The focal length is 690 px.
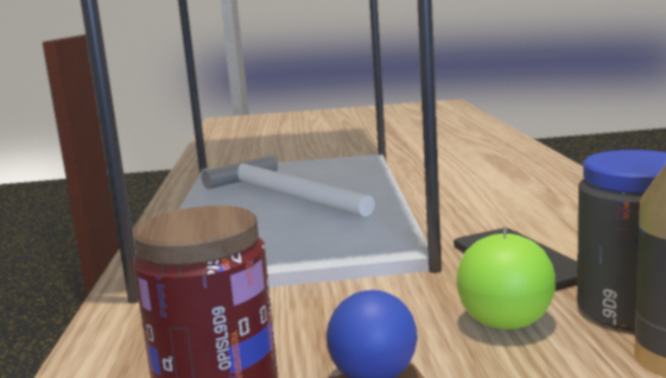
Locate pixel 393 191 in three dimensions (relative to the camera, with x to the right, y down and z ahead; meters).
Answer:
(0.079, 0.004, 0.896)

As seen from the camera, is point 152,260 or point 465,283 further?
point 465,283

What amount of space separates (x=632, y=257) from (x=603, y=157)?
87 millimetres

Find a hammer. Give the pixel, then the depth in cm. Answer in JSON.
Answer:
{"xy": [287, 184], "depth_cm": 90.0}

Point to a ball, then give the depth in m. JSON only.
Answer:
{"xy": [372, 336], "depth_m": 0.454}

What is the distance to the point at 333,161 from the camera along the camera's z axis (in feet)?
3.577

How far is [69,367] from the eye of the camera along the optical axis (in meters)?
0.552

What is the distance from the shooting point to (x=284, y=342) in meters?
0.557

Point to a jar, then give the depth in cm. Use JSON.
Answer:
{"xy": [205, 316], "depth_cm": 42.3}

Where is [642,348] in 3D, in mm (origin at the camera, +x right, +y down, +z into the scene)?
(217, 112, 469)

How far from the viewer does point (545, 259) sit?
52.3 centimetres

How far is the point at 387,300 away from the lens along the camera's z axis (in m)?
0.471

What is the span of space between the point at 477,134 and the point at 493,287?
79.6cm

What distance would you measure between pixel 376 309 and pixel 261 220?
381 millimetres

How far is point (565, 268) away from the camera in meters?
0.628

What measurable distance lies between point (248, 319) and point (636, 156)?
329 mm

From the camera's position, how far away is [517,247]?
0.521 m

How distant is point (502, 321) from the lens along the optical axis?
519 millimetres
